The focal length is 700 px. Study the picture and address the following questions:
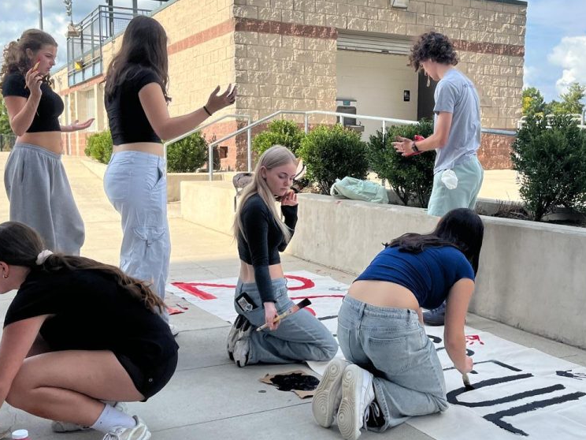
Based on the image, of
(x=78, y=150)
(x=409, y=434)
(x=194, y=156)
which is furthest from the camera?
(x=78, y=150)

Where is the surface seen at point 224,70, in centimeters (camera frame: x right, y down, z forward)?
(-142, -311, 1493)

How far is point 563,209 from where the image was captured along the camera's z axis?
5803mm

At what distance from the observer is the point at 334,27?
1532 centimetres

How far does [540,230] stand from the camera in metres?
4.79

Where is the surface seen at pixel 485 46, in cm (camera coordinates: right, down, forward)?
(466, -419, 1673)

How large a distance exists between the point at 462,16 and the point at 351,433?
15070 mm

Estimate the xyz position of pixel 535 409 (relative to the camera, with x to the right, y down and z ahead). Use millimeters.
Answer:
(1221, 954, 3405)

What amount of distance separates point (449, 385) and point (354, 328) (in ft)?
2.98

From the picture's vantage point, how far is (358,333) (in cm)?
323

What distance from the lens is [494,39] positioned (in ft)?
55.2

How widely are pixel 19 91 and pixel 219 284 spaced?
2.84m

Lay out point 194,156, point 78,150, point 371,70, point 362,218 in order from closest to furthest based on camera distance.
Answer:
point 362,218 < point 194,156 < point 371,70 < point 78,150

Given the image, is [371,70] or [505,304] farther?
[371,70]

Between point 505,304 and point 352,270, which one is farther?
point 352,270

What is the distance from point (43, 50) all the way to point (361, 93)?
520 inches

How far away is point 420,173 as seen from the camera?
22.6 ft

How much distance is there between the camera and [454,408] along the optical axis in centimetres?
347

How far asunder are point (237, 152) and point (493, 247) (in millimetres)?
9663

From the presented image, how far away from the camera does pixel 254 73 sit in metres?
14.7

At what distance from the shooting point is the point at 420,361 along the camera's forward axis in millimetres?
3233

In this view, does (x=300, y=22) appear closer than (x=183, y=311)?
No

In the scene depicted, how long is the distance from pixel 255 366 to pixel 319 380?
0.50 meters
